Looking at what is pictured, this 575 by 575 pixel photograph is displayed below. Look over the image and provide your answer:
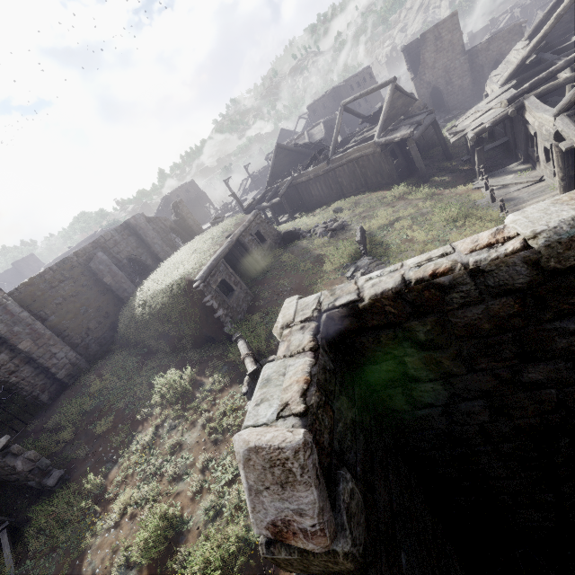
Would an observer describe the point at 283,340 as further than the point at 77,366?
No

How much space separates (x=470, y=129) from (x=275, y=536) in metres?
20.5

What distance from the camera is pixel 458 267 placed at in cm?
223

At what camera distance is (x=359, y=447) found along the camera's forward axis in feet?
7.87

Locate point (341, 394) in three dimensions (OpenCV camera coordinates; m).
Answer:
(0.46, 0.92, 2.46)

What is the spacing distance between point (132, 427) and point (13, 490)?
4.07 metres

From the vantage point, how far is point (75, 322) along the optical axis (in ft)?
48.9

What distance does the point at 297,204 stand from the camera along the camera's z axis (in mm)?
29266

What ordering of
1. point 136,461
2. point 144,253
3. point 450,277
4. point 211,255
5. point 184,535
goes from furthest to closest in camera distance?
point 144,253, point 211,255, point 136,461, point 184,535, point 450,277

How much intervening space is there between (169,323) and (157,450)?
5263 mm

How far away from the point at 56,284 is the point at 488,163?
2742 cm

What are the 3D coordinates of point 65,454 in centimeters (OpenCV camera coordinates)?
(-773, 580, 1000)

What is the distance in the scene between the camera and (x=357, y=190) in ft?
78.9

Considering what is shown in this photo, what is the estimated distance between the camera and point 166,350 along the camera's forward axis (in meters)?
12.7

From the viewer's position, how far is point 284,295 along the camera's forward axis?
1405cm

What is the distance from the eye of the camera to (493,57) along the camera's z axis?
3459cm

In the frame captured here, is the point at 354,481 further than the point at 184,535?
No

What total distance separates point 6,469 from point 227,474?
706cm

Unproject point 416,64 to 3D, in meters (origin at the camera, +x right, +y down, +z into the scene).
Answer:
(17.97, -31.11, 40.06)

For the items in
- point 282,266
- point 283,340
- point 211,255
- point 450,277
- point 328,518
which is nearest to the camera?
point 328,518

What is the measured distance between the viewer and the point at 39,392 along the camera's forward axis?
41.6 feet

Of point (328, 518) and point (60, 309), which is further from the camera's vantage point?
point (60, 309)

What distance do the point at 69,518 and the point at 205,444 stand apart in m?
3.93
